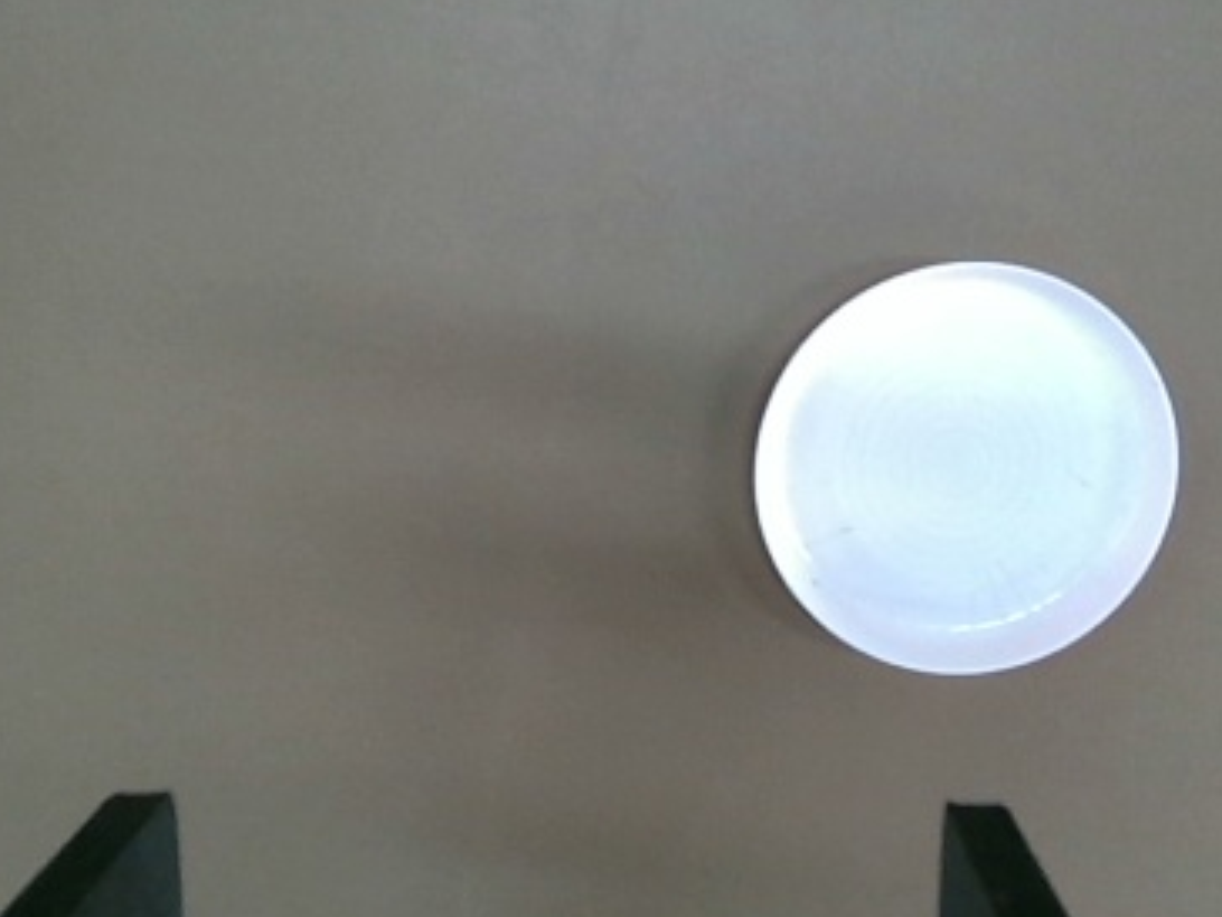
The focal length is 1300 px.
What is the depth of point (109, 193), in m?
0.56
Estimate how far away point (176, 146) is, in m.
0.56
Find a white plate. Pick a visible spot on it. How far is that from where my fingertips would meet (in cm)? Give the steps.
Where the fingertips would meet: at (574, 834), depth ≈ 16.4 cm
White plate: at (968, 448), depth ≈ 58.0 cm
Forward = object depth - fingertip depth = 58.0 - 16.4 = 41.6 cm
Right of the fingertips ≈ 14.8 cm
Down from the fingertips ≈ -2.1 cm
Total distance = √(forward² + right² + down²) = √(41.6² + 14.8² + (-2.1)²) = 44.2 cm
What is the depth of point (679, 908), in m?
0.62
